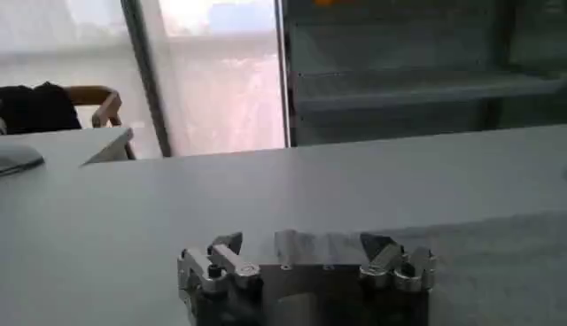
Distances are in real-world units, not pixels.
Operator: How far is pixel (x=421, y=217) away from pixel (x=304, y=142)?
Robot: Straight line: 110.7 centimetres.
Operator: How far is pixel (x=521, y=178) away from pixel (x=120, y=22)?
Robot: Straight line: 165.6 centimetres.
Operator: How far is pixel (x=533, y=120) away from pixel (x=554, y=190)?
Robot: Straight line: 104.3 centimetres.
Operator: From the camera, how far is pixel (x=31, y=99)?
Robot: Around 124.5 centimetres.
